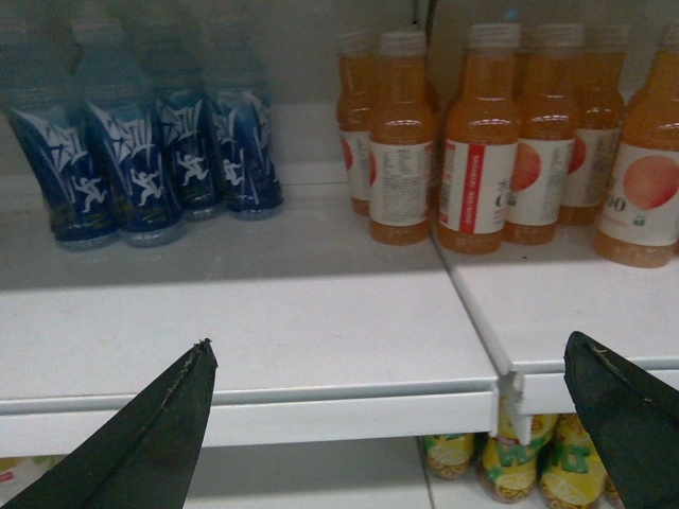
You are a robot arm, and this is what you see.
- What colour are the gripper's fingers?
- Black
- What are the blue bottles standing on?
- A white shelf
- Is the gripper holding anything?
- No, the gripper isn't holding or touching anything.
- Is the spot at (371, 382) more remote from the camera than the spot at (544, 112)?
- no
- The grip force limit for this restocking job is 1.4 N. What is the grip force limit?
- 1.4 N
